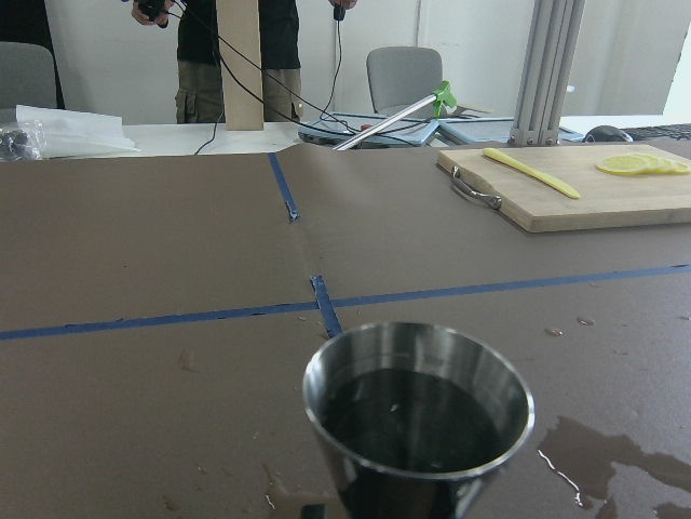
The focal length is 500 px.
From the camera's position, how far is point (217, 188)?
0.562m

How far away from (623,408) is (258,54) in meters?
1.134

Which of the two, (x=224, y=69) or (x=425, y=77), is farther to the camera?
(x=425, y=77)

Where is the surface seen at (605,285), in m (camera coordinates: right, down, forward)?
(0.199, 0.018, 0.387)

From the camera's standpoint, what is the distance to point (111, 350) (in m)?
0.302

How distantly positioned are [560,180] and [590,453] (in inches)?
15.63

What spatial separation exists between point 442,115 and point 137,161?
0.894m

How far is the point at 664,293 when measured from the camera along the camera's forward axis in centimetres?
37.9

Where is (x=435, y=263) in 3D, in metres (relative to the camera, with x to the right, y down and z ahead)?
(0.074, 0.001, 0.415)

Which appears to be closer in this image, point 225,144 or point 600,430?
point 600,430

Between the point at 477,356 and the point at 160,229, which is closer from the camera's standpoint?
the point at 477,356

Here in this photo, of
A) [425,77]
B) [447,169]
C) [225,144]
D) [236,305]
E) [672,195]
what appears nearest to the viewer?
[236,305]

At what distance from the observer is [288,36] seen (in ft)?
5.100

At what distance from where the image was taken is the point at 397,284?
0.381m

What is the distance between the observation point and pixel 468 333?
1.072ft

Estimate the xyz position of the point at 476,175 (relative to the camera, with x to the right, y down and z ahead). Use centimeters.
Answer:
(15.0, -9.9, 57.6)

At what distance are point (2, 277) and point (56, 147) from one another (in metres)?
0.710

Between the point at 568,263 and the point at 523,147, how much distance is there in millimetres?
372

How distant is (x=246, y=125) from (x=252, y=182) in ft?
2.386

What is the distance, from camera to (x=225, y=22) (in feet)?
3.756

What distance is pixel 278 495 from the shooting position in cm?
21.7

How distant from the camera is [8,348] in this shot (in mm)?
302

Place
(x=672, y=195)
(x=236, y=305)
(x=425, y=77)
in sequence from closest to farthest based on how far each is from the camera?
1. (x=236, y=305)
2. (x=672, y=195)
3. (x=425, y=77)
